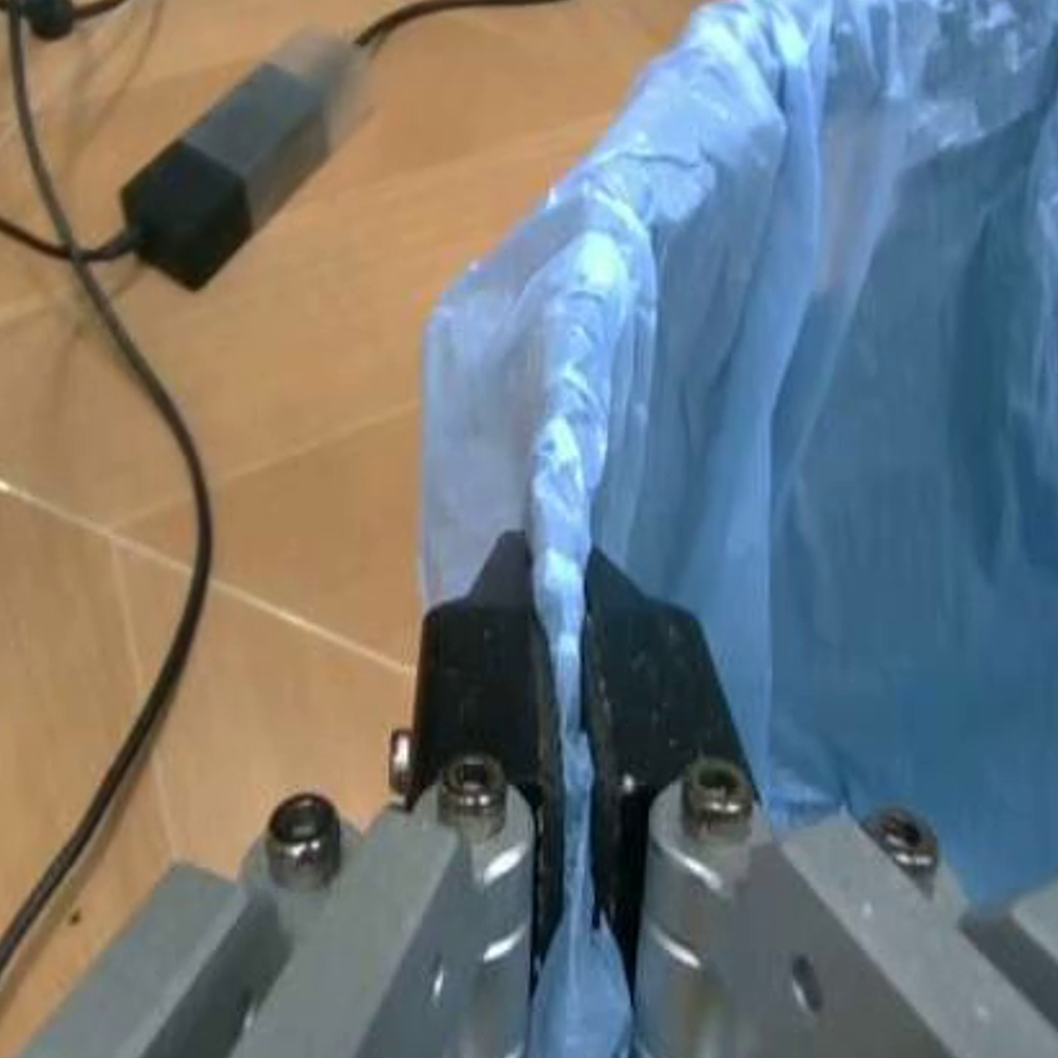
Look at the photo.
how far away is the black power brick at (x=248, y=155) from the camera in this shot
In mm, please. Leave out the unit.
477
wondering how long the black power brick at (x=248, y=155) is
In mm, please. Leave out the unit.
185
